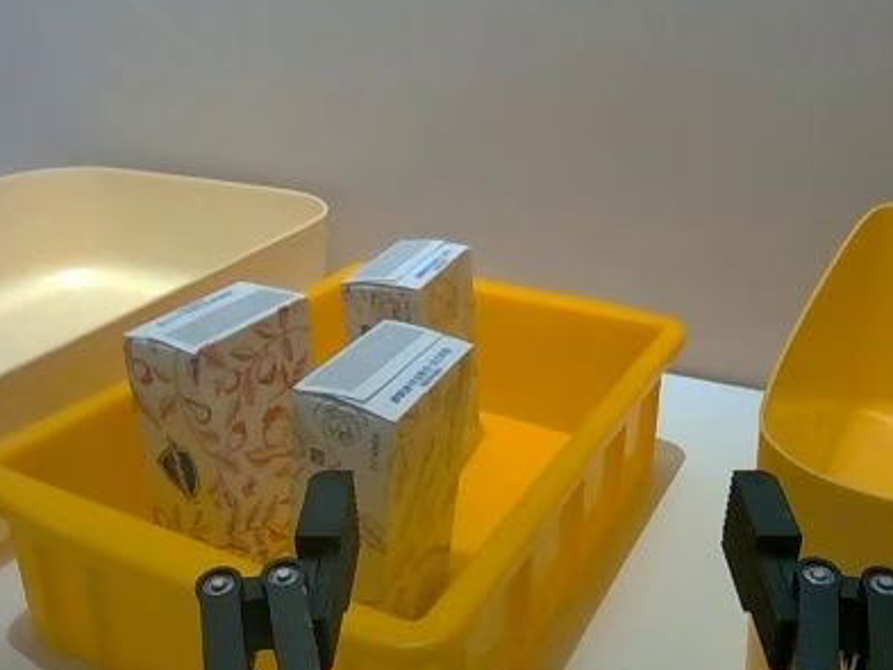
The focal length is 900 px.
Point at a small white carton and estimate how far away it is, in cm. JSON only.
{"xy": [382, 412], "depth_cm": 25.7}
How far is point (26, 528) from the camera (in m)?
0.266
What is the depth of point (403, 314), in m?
0.354
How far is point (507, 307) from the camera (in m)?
0.440
